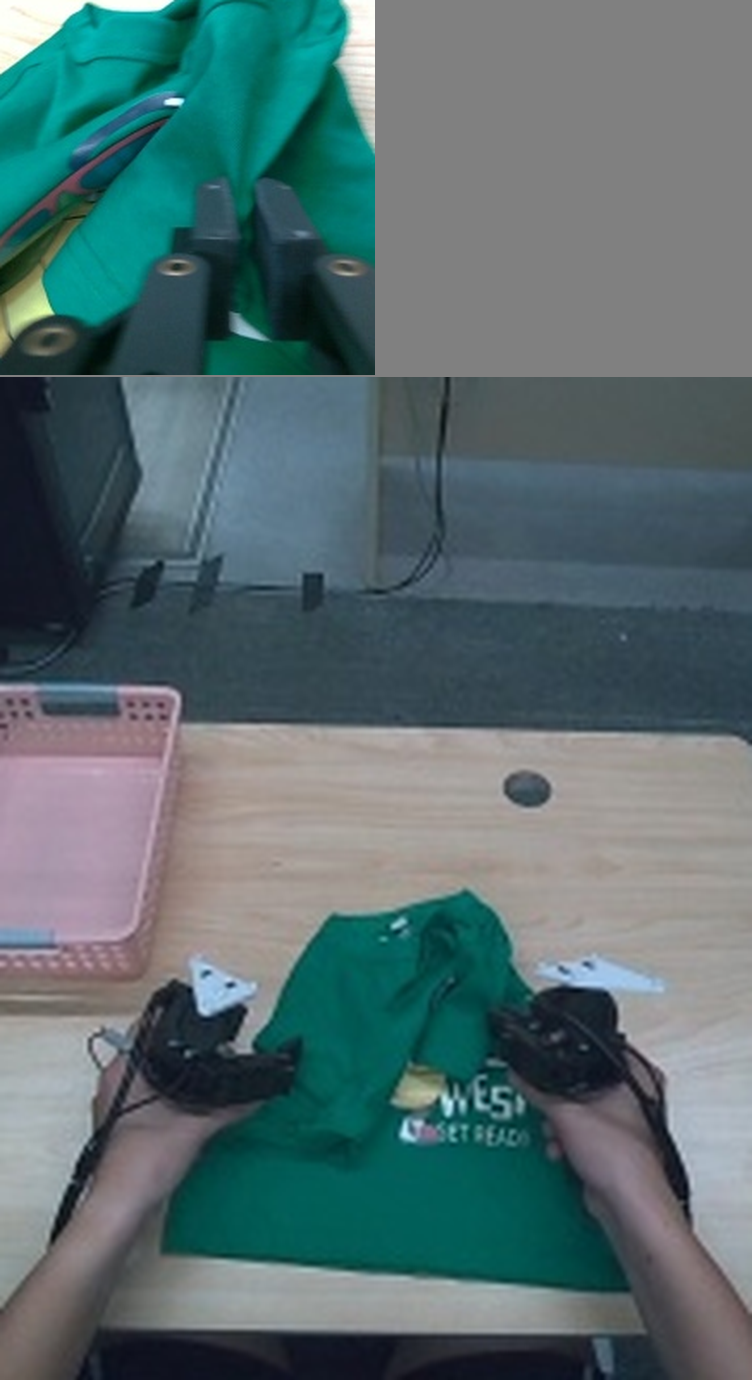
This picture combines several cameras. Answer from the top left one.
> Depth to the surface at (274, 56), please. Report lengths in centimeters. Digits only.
15.3
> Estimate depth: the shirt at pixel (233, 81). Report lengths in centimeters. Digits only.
13.0
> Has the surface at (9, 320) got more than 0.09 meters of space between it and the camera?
yes
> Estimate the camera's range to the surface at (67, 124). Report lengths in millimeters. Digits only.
180
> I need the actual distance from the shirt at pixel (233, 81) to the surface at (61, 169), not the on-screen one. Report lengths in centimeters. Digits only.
7.7
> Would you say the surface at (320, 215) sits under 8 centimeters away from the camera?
no
